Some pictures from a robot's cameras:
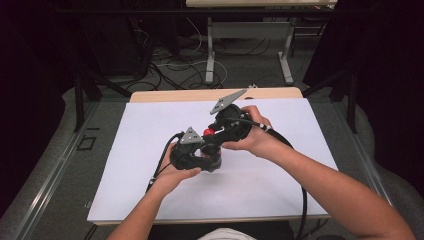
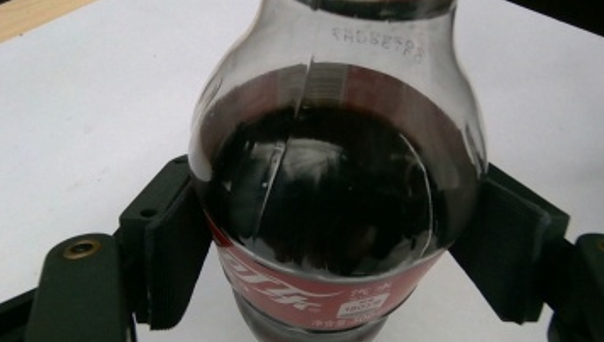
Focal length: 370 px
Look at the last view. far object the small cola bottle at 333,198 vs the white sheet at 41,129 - the white sheet
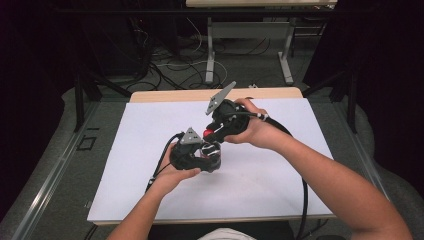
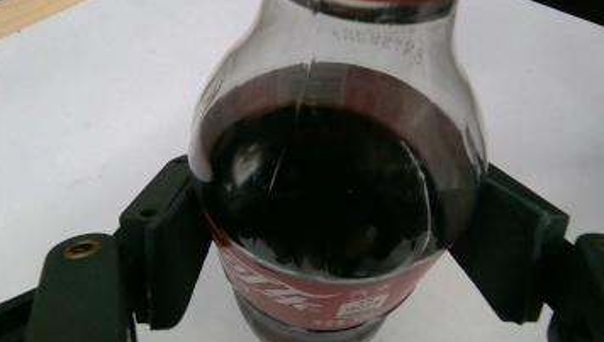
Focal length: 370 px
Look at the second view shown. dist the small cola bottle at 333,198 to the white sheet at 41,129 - 0.279 meters
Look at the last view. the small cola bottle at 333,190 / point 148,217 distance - 0.039 meters
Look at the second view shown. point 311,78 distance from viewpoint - 0.069 meters
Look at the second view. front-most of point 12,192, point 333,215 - point 333,215
